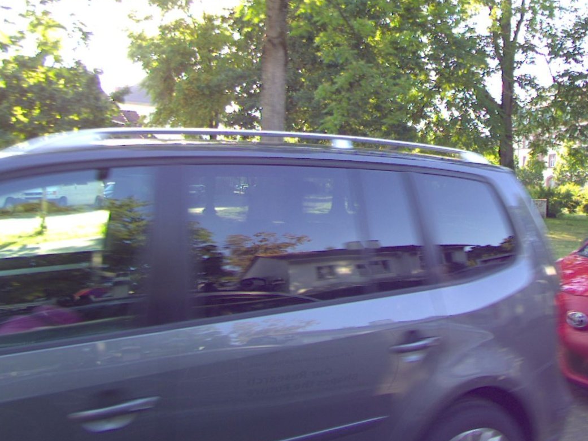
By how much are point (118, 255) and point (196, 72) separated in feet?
70.8

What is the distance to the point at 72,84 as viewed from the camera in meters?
15.9

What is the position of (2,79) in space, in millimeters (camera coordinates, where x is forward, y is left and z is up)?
(14186, 7087, 3321)

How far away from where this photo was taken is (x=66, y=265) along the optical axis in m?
3.01

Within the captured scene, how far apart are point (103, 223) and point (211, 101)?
71.9 feet

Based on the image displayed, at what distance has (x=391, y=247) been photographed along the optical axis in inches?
88.0

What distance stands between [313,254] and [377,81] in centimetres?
1379

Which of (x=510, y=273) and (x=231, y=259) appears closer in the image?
(x=510, y=273)

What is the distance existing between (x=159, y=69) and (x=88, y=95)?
9155mm

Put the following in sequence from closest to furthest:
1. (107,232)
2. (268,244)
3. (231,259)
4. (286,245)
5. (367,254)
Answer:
(367,254), (286,245), (268,244), (107,232), (231,259)

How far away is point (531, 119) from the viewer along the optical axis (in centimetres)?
3286

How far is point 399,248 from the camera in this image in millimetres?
2247

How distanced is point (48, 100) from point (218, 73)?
8.19 m

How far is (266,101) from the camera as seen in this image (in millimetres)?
9962

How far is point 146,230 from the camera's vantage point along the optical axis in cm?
176

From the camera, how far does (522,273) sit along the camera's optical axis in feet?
7.54

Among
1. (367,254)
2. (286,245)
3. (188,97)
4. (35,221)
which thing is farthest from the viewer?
(188,97)

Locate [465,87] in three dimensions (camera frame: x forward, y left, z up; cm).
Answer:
(2043, -650, 482)

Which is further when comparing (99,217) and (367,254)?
(99,217)

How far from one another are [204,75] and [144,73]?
3.08m

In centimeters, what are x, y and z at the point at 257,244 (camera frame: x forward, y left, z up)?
(291, 18, -12)

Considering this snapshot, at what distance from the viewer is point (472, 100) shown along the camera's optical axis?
836 inches

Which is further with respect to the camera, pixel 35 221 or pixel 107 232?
pixel 107 232
